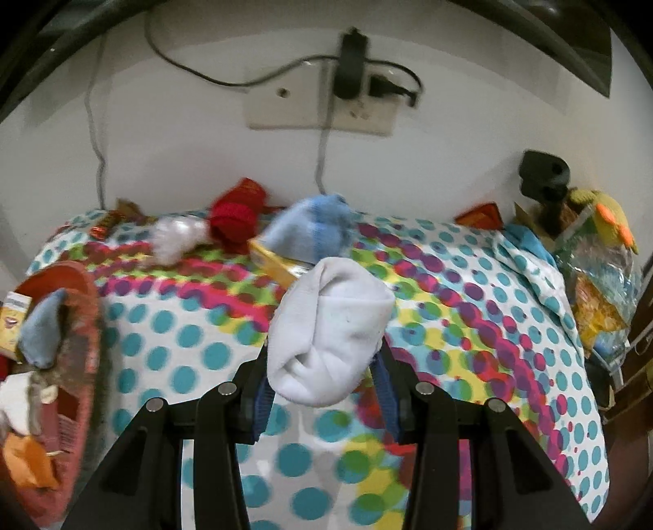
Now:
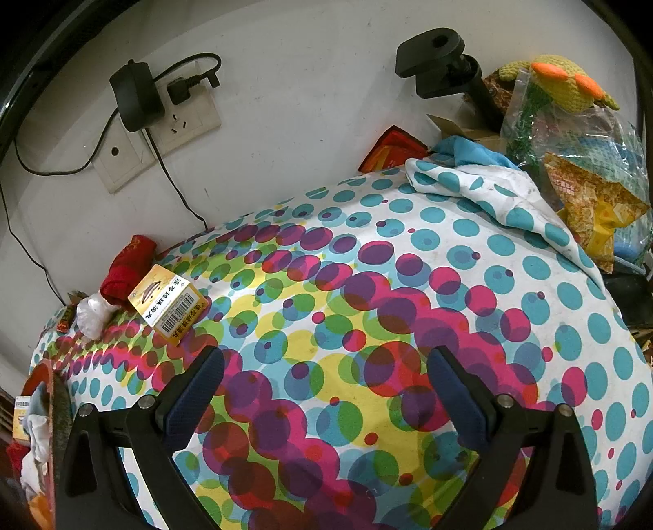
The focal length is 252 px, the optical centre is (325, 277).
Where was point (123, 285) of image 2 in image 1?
[243, 226]
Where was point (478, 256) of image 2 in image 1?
[525, 316]
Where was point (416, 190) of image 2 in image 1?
[494, 256]
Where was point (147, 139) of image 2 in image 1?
[325, 104]
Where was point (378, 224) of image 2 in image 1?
[473, 272]
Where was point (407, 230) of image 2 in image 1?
[490, 284]
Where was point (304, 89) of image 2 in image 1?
[457, 145]
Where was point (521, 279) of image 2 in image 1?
[544, 338]
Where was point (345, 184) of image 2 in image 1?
[446, 227]
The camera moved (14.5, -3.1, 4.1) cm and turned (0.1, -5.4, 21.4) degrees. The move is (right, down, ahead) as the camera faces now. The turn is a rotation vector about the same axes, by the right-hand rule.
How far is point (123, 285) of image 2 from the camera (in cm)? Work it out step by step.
Match in image 1: (243, 226)
Lens distortion: too large to triangulate
Depth by eye ≈ 21.0 cm
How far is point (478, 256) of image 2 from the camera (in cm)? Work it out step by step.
Match in image 1: (525, 316)
Lens distortion: too large to triangulate
Depth by eye ≈ 16.1 cm
